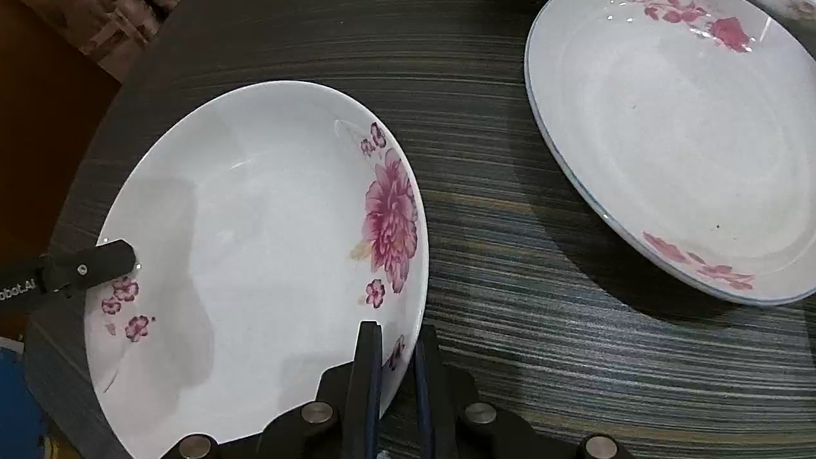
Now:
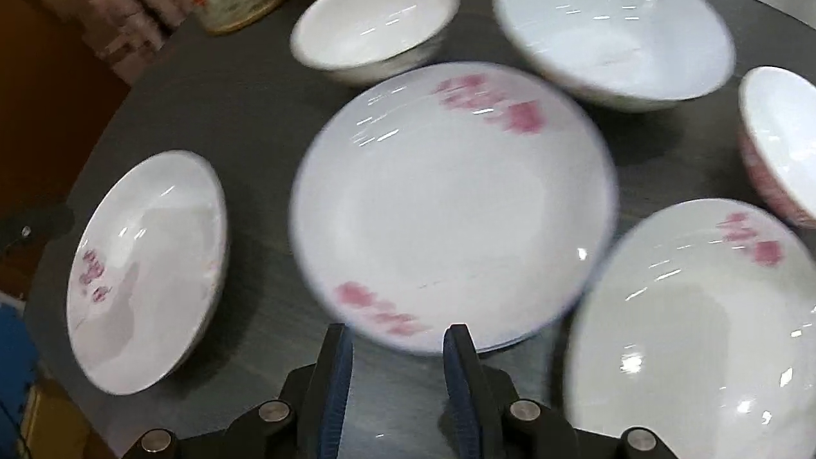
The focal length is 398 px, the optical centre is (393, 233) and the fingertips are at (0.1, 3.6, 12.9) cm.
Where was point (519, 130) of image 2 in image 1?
[735, 47]
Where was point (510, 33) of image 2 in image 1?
out of view
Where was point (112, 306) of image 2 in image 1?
[163, 341]
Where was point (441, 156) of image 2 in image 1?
[669, 70]
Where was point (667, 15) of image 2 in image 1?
out of view
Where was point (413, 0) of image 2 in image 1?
out of view
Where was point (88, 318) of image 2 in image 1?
[123, 366]
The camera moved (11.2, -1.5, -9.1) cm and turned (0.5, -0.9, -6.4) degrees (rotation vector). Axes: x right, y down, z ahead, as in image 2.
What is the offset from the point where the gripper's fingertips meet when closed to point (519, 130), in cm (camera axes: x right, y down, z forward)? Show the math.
Match in image 1: (735, 47)
Lens distortion: too large to triangulate
Depth by eye: about 22.3 cm
Right of the camera: about 7.5 cm
Down from the camera: about -6.1 cm
Offset = (right, down, depth) - fingertips = (7.5, -6.1, 22.3) - (0.1, 3.6, 12.9) = (7.4, -9.7, 9.4) cm
Between the fingers? no
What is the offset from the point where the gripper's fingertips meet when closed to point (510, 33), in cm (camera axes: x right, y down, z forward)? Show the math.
Match in image 1: out of view, so can't triangulate
Depth by eye: about 19.4 cm
Right of the camera: about 6.5 cm
Down from the camera: about -11.1 cm
Offset = (right, down, depth) - fingertips = (6.5, -11.1, 19.4) - (0.1, 3.6, 12.9) = (6.4, -14.7, 6.5) cm
Between the fingers? no
